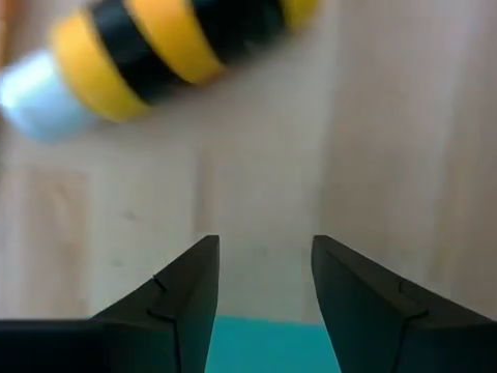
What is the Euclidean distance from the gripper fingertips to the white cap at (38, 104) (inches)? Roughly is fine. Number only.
3

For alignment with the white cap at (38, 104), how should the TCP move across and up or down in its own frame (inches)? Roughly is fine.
left by 3 / up by 2

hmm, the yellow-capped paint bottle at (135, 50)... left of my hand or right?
left

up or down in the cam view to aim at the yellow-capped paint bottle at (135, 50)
up

